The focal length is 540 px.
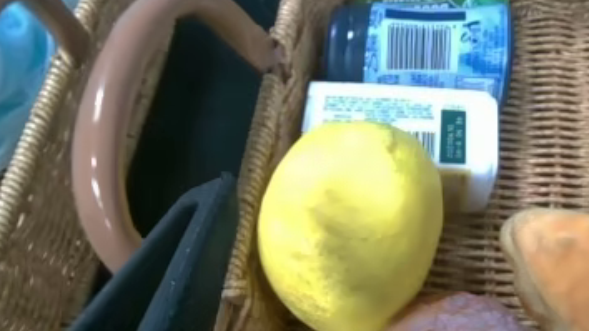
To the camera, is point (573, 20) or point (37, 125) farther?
point (573, 20)

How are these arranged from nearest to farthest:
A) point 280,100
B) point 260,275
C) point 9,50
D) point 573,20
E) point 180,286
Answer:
point 180,286
point 260,275
point 280,100
point 9,50
point 573,20

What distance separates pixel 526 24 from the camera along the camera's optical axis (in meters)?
0.282

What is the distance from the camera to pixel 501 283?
0.218 metres

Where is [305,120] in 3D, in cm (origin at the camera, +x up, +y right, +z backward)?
(1.8, 0.5, -22.1)

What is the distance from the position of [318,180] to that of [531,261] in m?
0.071

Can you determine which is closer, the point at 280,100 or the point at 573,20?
the point at 280,100

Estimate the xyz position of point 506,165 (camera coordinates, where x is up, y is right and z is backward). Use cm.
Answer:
(0.0, 10.0, -24.4)

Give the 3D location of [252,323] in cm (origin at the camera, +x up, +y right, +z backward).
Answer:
(-5.4, -1.4, -18.4)

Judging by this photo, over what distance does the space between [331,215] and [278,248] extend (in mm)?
21

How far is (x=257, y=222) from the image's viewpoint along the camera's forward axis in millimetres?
185

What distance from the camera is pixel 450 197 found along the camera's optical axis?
218 mm

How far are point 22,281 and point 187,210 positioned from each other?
0.128 m

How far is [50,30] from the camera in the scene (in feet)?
0.733

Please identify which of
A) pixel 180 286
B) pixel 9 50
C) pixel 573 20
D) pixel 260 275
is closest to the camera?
pixel 180 286

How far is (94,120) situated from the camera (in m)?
0.156

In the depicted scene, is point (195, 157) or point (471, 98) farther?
point (195, 157)

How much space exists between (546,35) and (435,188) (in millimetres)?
153

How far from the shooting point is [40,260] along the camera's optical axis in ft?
0.719

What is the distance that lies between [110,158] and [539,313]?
13.4cm

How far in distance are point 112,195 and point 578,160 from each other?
0.200 meters

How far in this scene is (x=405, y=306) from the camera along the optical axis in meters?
0.178

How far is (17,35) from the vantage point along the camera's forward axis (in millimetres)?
255
